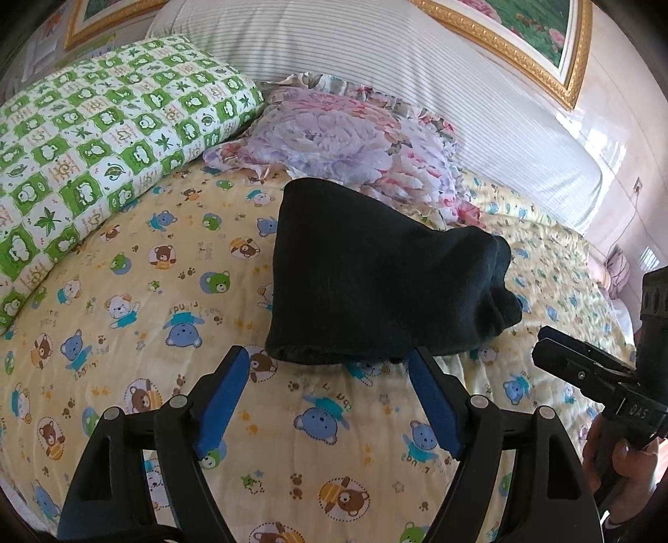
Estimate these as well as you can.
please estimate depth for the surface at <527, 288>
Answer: 0.303 meters.
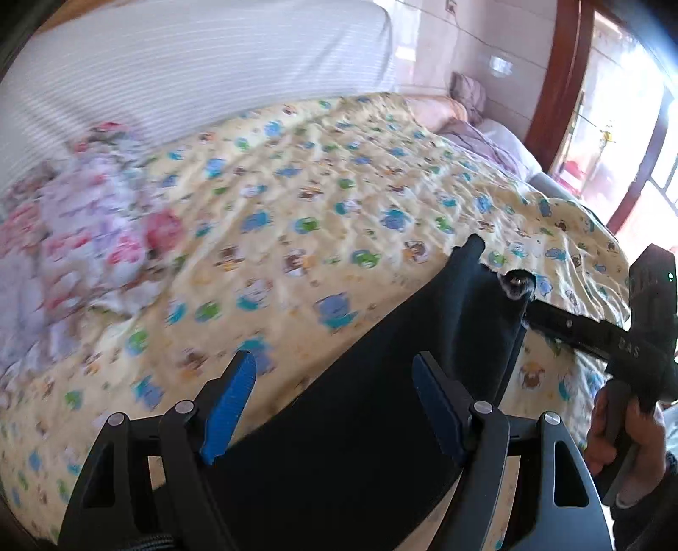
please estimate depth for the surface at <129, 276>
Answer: 0.226 meters.
